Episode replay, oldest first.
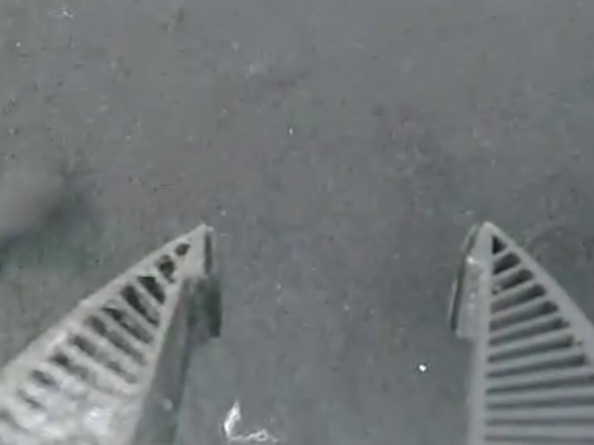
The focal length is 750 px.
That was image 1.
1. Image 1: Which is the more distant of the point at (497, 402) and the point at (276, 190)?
the point at (276, 190)
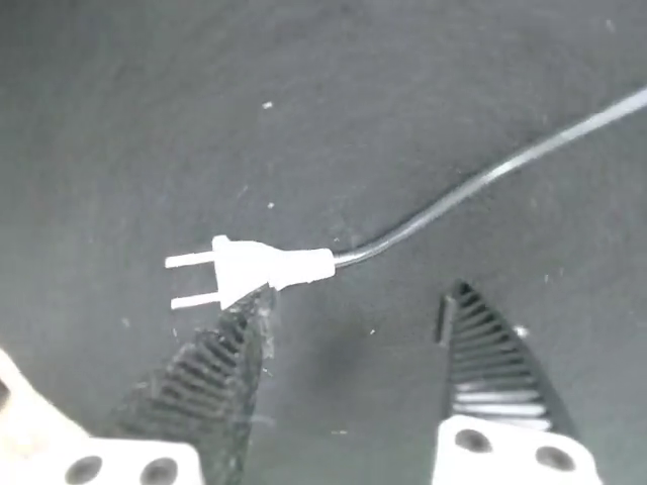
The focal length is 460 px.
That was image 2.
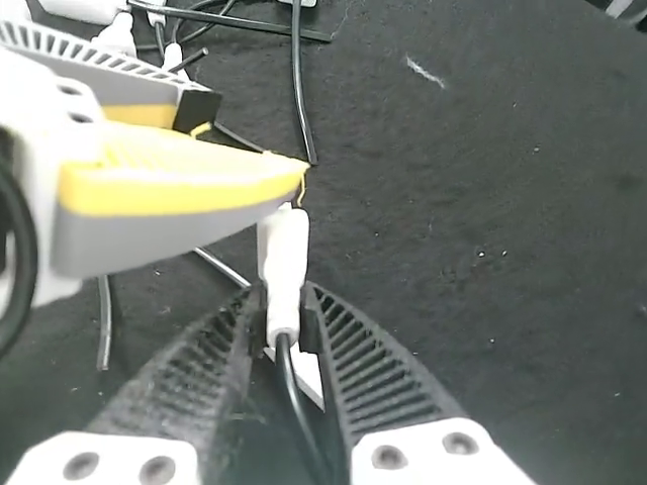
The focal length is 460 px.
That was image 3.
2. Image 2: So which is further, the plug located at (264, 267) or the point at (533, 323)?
the point at (533, 323)
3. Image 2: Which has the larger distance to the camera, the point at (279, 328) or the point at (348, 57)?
the point at (279, 328)
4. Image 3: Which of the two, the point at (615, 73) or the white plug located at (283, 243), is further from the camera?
the point at (615, 73)
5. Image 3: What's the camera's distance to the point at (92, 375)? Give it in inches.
7.3 inches
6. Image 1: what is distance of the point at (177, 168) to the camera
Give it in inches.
9.0 inches
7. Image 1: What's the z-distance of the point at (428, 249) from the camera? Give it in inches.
8.2 inches
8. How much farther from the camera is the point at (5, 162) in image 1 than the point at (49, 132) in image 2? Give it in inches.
4.4 inches
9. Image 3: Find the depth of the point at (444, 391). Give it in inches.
3.5 inches
